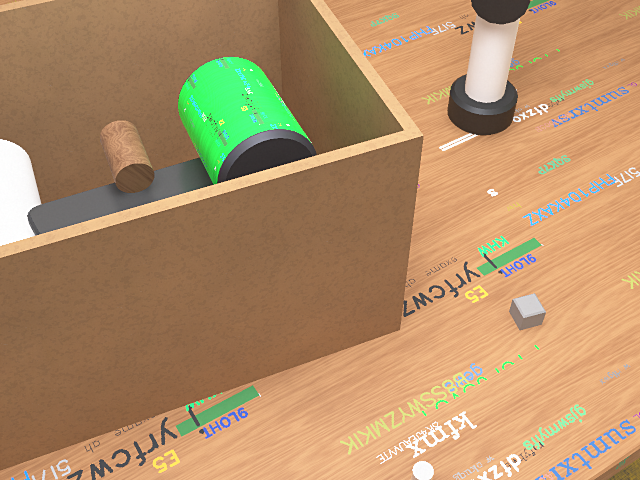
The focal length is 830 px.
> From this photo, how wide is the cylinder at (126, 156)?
The cylinder at (126, 156): about 3 cm.
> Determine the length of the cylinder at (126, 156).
I'd say 6 cm.
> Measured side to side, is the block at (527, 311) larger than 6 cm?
no
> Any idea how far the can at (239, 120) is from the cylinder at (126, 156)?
About 9 cm.
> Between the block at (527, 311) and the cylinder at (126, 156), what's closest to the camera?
The cylinder is in front.
